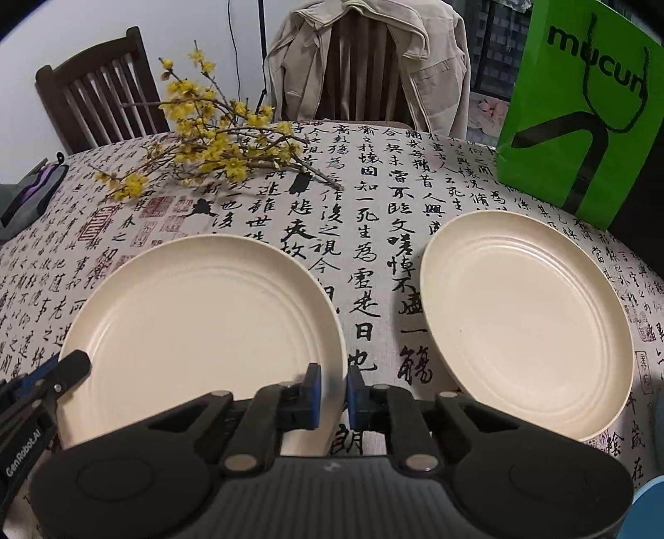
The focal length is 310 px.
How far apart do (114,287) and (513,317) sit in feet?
0.993

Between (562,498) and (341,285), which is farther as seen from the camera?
(341,285)

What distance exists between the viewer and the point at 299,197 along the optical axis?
294 mm

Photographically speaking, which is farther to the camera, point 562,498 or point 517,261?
point 517,261

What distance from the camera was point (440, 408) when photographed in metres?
0.083

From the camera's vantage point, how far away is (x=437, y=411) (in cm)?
8.5

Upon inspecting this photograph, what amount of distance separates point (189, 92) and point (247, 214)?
135 millimetres

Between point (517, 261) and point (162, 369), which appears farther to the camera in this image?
point (517, 261)

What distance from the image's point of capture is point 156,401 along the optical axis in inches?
5.95

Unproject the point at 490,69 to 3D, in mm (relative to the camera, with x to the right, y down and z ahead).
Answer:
(1691, -2465, 2283)

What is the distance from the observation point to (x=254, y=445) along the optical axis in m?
0.062

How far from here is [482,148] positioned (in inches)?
15.04

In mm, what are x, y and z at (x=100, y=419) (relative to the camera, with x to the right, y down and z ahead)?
(-139, 72, 135)

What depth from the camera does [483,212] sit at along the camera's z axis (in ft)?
0.792

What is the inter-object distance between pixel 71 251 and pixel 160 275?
19.3 centimetres

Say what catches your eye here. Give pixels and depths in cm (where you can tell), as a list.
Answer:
- blossoms (208, 145): 25.7 cm
- green bag (581, 104)

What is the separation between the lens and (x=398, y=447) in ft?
0.201

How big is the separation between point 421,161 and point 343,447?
328 millimetres
